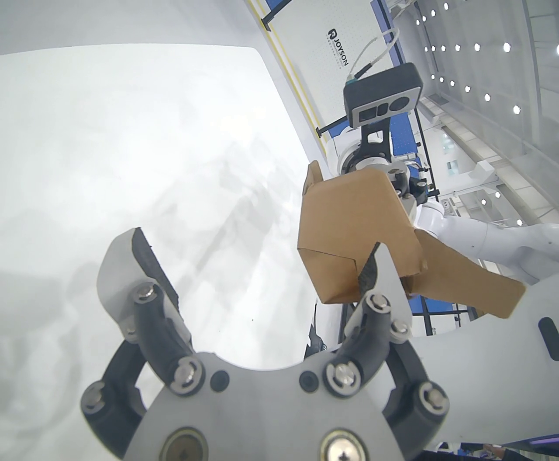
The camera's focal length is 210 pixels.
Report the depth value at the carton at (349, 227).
157 mm.
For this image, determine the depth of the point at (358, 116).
206 mm.
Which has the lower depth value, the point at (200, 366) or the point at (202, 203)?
The point at (200, 366).
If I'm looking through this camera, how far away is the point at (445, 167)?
4825 mm.
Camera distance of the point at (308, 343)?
894 mm.
